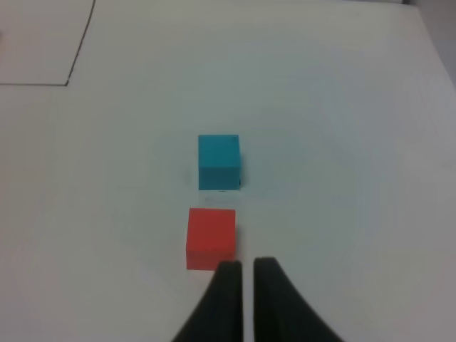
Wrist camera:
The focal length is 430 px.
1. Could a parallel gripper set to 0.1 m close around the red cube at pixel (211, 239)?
Yep.
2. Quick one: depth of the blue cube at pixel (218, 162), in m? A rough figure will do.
0.41 m.
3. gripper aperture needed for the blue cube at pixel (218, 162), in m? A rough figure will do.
0.04 m.
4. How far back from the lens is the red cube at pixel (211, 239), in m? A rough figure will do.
0.36 m.
